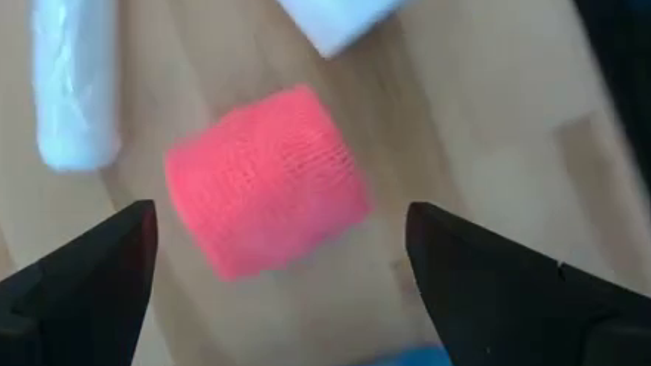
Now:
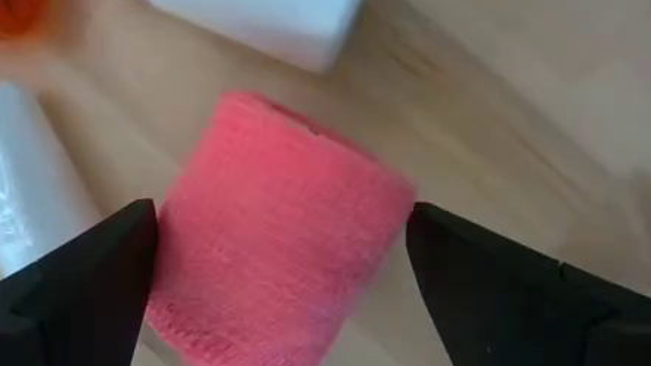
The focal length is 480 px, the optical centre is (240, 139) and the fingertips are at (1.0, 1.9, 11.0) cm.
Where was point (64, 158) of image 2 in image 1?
[115, 32]
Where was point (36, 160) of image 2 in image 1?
[97, 18]
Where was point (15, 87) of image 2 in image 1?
out of view
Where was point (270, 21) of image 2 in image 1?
[314, 8]
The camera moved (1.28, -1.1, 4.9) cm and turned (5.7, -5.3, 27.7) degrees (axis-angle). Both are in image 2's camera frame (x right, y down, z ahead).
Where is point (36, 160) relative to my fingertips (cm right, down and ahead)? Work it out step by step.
Match in image 1: (97, 18)
Lens distortion: small
With the camera's turn undone = (97, 18) rotated by (-5.7, 5.3, -27.7) degrees = (117, 135)
Parallax in x = 117 - 36 = 81 px
Pixels from centre = 117 - 240 = -123 px
Depth = (focal length · move right - pixels from centre · move ahead) / parallax = (480 · 1.28 - (-123) · 4.9) / 81 = (614.4 - (-602.7)) / 81 = 1217.1 / 81 = 15.0 cm
Right of the camera = (x - centre x) · depth / focal length = (36 - 240) · 15.0 / 480 = -6.4 cm
Down from the camera = (y - centre y) · depth / focal length = (160 - 139) · 15.0 / 480 = 0.7 cm
From the fingertips = (right, down, depth) - fingertips = (-6.4, 0.7, 15.0) - (1.0, 1.9, 11.0) = (-7.4, -1.2, 4.0) cm
If I closed now, would that point be between the fingertips? no
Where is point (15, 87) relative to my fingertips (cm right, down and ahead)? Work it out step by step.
Match in image 1: out of view, so can't triangulate
Depth ≈ 16.2 cm
Right of the camera = (x - centre x) · depth / focal length = (15 - 240) · 16.2 / 480 = -7.6 cm
Down from the camera = (y - centre y) · depth / focal length = (87 - 139) · 16.2 / 480 = -1.8 cm
From the fingertips = (right, down, depth) - fingertips = (-7.6, -1.8, 16.2) - (1.0, 1.9, 11.0) = (-8.6, -3.7, 5.2) cm
If I closed now, would that point be between the fingertips? no
